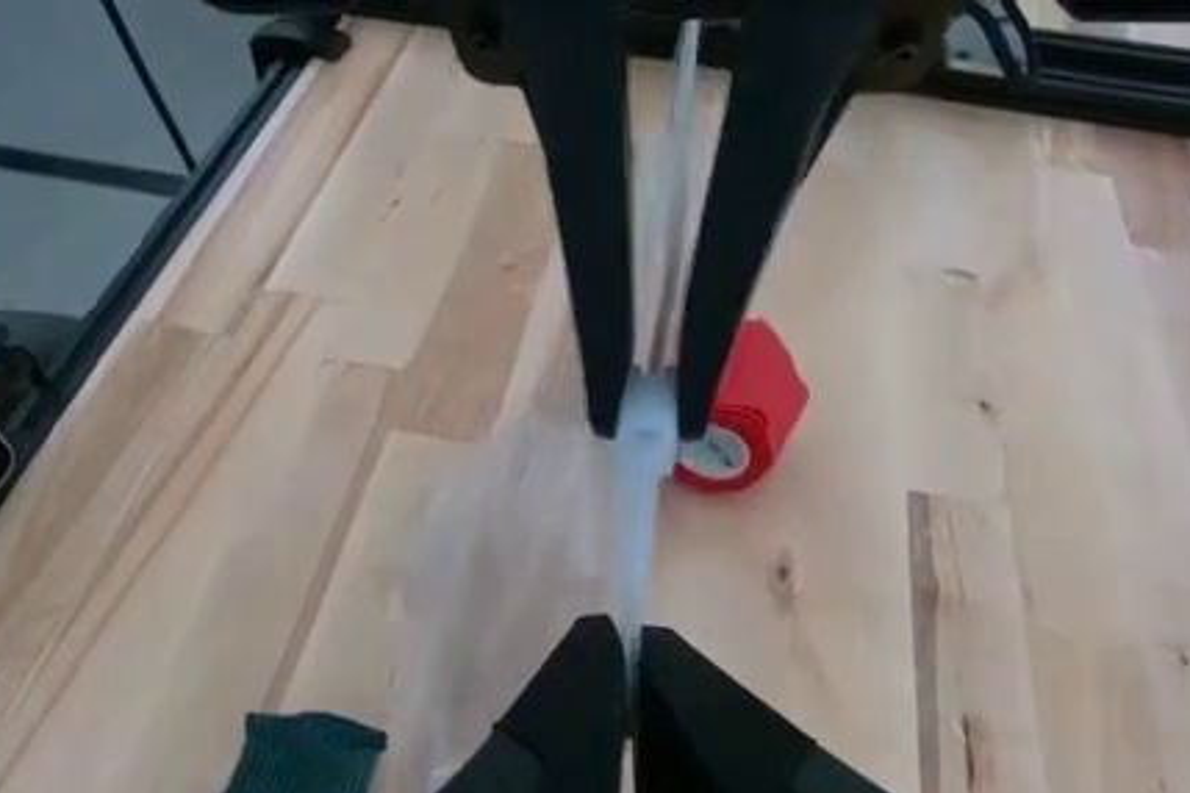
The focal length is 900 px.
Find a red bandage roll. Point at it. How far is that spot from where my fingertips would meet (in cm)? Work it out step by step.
Where the fingertips would meet: pixel (632, 657), depth ≈ 10.9 cm
Red bandage roll: pixel (722, 461), depth ≈ 35.6 cm
Forward = object depth - fingertip depth = 35.6 - 10.9 = 24.7 cm
Right of the fingertips ≈ 6.0 cm
Down from the fingertips ≈ -3.6 cm
Distance = √(forward² + right² + down²) = √(24.7² + 6.0² + (-3.6)²) = 25.7 cm
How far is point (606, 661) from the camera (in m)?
0.09
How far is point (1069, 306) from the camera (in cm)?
45.3
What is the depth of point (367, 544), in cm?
35.4
